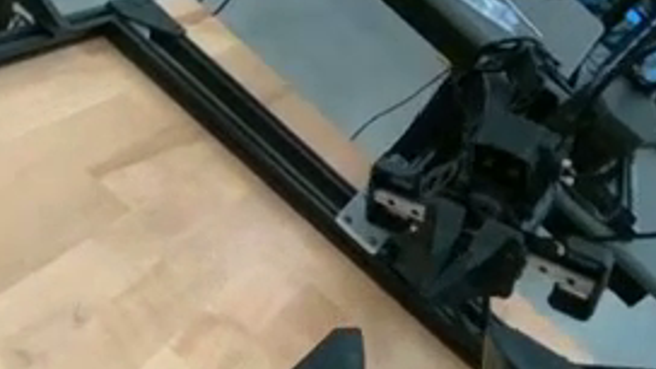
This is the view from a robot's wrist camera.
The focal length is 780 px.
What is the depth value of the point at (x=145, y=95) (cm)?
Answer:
72.6 cm.
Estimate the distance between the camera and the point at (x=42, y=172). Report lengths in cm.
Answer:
58.4 cm.
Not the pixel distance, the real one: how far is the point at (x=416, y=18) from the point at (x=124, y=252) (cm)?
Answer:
57.4 cm.
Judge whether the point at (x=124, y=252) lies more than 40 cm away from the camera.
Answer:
Yes.
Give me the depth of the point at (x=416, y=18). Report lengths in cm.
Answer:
101.4 cm.
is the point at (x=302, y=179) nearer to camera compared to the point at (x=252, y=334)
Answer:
No.
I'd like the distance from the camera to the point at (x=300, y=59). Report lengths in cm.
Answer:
296.8 cm.
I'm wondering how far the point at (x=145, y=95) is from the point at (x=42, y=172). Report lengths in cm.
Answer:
16.5 cm.
